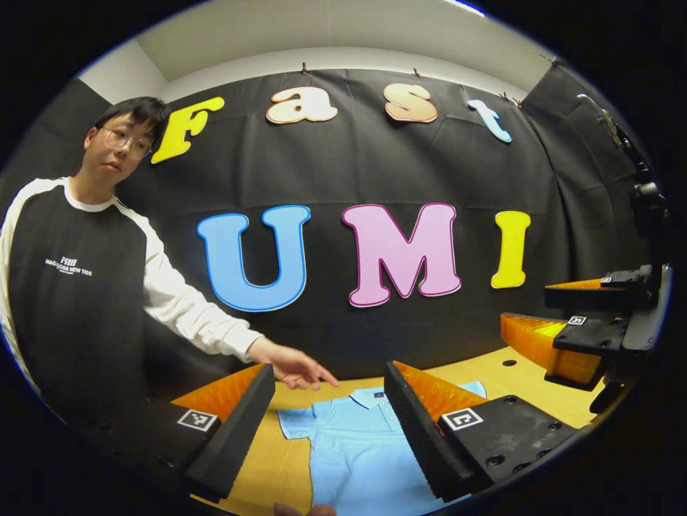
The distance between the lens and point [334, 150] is 62.7 cm.
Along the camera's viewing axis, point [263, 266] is 59.8 cm out.
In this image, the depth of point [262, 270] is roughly 59.8 cm.
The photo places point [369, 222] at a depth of 62.3 cm.
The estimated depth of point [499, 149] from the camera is 67.1 cm.
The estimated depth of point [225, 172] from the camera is 58.6 cm.
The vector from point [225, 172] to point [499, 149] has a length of 101.0 cm.
